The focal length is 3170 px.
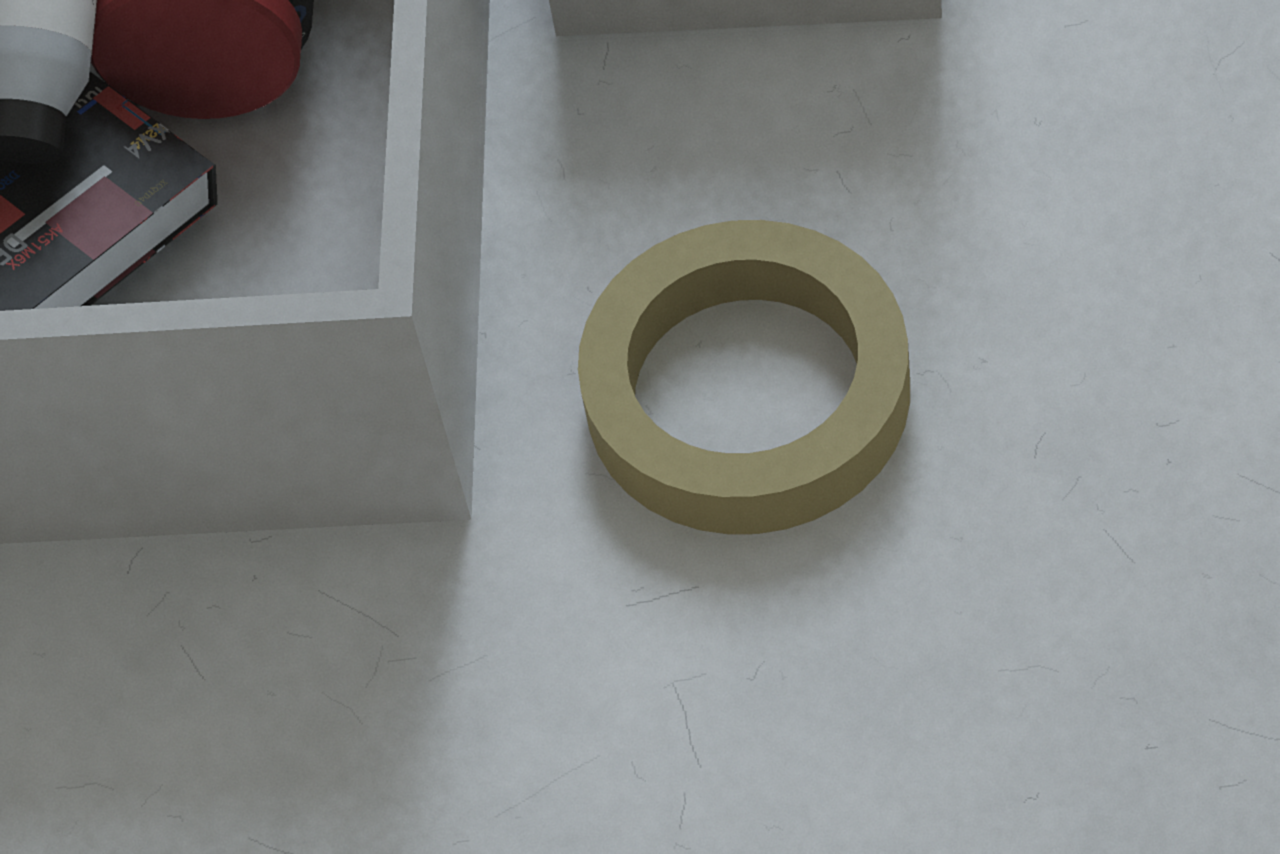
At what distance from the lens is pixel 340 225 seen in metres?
1.109

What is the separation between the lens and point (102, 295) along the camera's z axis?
3.555 ft

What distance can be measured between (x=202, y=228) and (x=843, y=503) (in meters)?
0.254

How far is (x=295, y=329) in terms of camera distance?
0.948 meters

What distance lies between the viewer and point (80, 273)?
1.067 meters

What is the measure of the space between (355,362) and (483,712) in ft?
0.405

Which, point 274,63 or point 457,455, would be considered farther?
point 274,63

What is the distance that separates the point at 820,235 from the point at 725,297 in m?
0.040

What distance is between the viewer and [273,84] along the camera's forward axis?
1.117m

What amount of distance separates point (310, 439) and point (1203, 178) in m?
0.322

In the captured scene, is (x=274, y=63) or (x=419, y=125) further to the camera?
(x=274, y=63)

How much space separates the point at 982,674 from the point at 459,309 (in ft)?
0.685

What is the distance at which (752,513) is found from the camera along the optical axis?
1018mm

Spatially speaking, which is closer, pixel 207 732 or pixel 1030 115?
pixel 207 732

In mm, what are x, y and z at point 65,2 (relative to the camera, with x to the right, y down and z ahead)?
(-193, -142, 1063)

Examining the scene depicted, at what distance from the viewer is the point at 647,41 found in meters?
1.142

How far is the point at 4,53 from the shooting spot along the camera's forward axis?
41.47 inches

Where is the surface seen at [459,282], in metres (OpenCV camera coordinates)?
(-0.060, -0.048, 1.045)

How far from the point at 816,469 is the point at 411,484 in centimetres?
13.1

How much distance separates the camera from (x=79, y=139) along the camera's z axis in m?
1.093

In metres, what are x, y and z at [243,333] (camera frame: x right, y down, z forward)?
(-0.119, -0.028, 0.950)
